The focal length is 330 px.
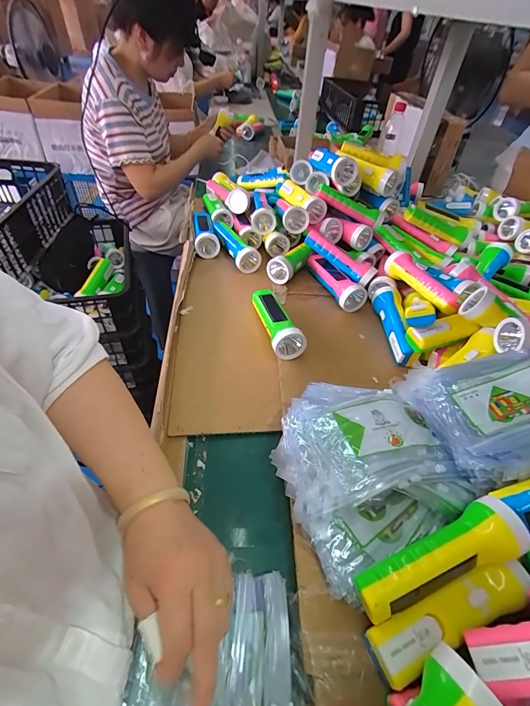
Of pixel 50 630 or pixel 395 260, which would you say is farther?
pixel 395 260

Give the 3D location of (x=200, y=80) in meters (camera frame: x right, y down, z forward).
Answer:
(-0.381, -1.615, 1.977)

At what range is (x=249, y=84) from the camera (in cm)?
204.2

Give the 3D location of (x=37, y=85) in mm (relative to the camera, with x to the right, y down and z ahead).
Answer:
(-981, -1158, 1445)

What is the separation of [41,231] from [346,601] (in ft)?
3.364

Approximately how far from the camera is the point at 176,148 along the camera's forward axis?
1.310m

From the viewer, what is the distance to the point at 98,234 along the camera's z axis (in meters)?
1.036

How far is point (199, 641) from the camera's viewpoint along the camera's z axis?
0.233m

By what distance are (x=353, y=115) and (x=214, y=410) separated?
1792mm

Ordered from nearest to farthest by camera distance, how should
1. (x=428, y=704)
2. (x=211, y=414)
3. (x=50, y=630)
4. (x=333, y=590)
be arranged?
1. (x=50, y=630)
2. (x=428, y=704)
3. (x=333, y=590)
4. (x=211, y=414)

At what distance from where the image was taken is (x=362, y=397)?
1.455 ft

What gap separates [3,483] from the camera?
20.7 cm

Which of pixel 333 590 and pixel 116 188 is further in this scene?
pixel 116 188

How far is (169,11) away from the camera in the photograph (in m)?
0.958

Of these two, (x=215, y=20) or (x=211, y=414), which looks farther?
(x=215, y=20)

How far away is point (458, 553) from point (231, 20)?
2718 mm

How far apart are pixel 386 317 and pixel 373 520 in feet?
1.209

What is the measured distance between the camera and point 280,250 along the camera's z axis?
29.84 inches

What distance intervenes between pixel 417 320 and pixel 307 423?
0.250 metres

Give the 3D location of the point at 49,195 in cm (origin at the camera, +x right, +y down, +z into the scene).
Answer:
(-59.2, -43.3, 91.7)

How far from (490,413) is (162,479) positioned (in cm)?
36.5

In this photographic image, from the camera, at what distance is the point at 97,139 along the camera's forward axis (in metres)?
0.956

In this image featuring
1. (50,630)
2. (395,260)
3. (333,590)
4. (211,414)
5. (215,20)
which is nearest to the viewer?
(50,630)
